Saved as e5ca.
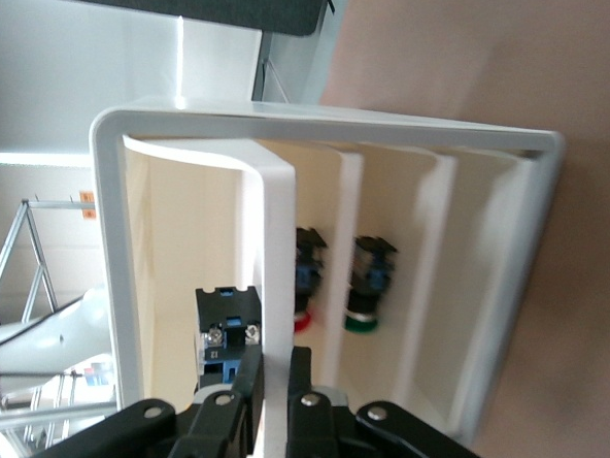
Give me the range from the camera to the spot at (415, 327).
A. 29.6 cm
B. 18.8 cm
A.

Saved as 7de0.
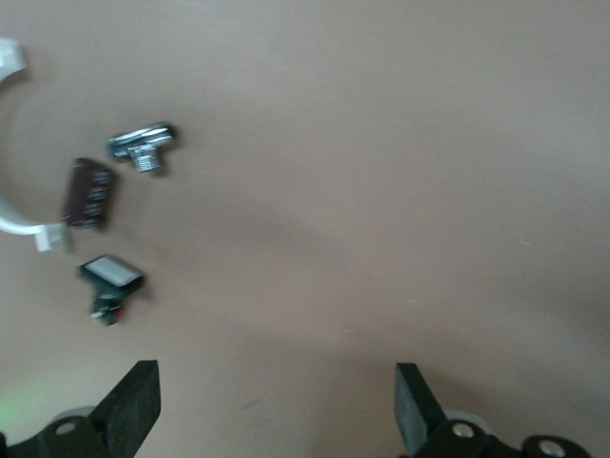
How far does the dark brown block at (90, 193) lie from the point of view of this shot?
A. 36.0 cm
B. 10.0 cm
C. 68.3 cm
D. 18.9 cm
A.

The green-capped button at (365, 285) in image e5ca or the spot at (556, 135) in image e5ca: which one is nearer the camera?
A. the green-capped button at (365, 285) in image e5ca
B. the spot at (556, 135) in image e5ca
B.

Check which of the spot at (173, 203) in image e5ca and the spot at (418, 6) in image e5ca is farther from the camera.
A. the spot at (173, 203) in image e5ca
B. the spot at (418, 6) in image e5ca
B.

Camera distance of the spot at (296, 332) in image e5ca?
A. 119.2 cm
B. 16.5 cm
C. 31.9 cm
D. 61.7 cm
C.

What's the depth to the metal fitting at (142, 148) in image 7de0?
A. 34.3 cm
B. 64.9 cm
A.

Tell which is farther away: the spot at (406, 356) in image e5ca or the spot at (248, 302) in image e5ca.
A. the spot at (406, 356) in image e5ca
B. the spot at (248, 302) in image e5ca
A.

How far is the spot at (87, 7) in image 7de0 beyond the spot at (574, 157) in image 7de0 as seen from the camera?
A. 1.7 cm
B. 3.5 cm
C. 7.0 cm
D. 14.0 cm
C.

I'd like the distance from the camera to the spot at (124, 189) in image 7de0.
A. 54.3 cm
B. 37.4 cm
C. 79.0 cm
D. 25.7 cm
B.

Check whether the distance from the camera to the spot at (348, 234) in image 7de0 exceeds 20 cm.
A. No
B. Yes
B.

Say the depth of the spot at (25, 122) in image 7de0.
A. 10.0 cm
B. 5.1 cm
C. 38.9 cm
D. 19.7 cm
C.

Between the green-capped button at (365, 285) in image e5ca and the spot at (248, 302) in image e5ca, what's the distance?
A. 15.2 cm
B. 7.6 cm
A.

